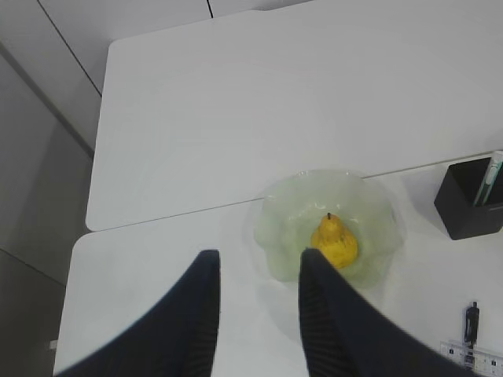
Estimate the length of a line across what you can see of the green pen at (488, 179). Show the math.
True size ≈ 8.1 cm
Endpoints: (479, 205), (500, 151)
Size in pixels = √((500 − 479)² + (205 − 151)²) = 58 px
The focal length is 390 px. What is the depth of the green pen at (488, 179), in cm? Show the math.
Depth = focal length × true size / size in pixels = 390 × 8.1 / 58 = 54.5 cm
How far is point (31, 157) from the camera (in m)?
1.18
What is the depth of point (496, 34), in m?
0.85
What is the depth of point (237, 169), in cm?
75.9
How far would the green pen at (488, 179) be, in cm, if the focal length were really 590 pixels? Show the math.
Depth = focal length × true size / size in pixels = 590 × 8.1 / 58 = 82.4 cm
